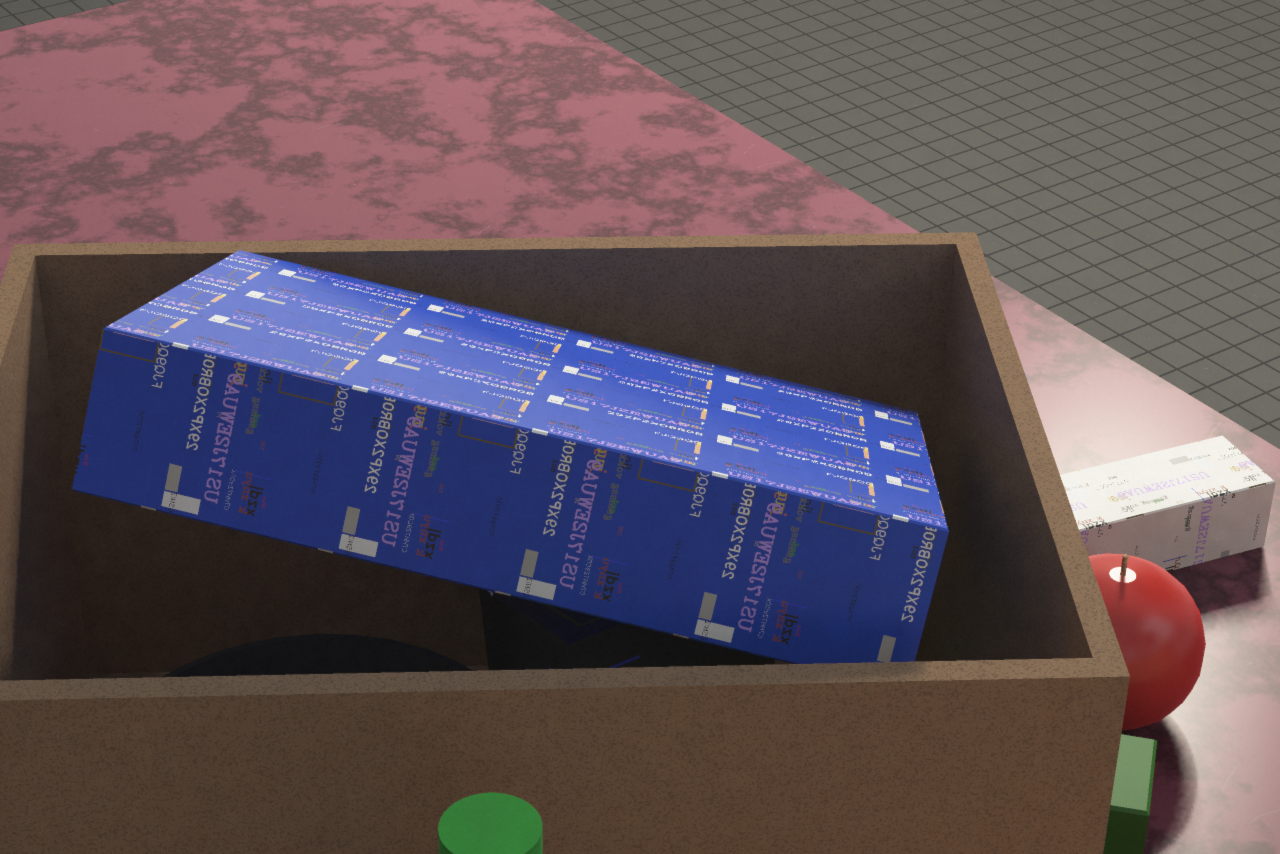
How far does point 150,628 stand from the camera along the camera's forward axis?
3.714 ft

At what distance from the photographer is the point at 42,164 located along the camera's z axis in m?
1.580

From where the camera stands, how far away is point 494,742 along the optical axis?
804 mm

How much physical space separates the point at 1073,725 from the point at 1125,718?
292mm

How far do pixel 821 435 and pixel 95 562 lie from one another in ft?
1.184

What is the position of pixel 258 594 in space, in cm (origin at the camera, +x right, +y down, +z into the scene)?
(-17.1, 7.5, 112.5)

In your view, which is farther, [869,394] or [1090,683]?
[869,394]

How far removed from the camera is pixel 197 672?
1.053 meters

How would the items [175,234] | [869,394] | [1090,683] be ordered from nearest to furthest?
[1090,683] → [869,394] → [175,234]

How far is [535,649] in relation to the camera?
1.006m

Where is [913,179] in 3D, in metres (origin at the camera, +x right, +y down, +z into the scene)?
(0.320, -0.290, 2.941)

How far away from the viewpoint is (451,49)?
1737 mm

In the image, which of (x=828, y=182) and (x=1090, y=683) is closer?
(x=1090, y=683)

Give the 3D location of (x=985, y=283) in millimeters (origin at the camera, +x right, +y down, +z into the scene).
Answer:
(140, -58, 1019)

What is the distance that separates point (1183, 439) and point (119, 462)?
67.4cm

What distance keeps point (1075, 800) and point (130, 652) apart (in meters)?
0.486

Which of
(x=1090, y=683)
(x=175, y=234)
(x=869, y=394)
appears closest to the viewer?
(x=1090, y=683)

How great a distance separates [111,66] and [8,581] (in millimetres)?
811

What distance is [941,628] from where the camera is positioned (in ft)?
3.601

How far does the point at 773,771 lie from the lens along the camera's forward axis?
81.7cm

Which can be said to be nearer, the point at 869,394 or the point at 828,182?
the point at 869,394

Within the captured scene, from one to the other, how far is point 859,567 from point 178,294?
0.271m

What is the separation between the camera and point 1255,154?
3.009 m
